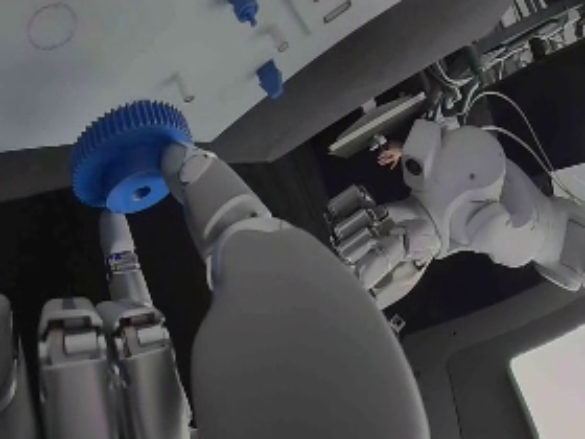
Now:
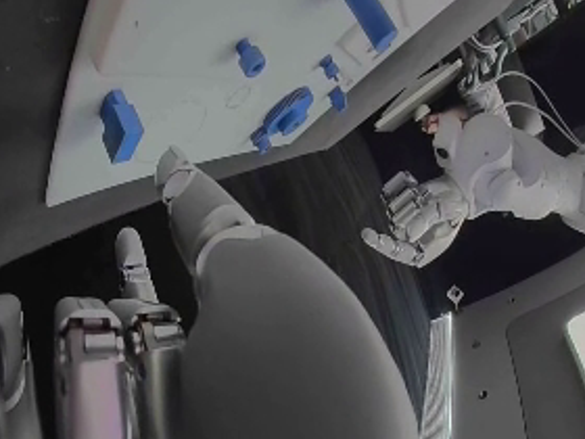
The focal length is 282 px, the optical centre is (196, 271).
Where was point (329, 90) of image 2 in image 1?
[258, 65]
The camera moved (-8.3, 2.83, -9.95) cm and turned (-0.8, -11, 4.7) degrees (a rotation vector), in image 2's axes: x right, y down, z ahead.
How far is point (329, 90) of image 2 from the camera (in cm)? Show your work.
In image 1: (258, 65)
Lens distortion: too large to triangulate
Depth ≈ 29.8 cm
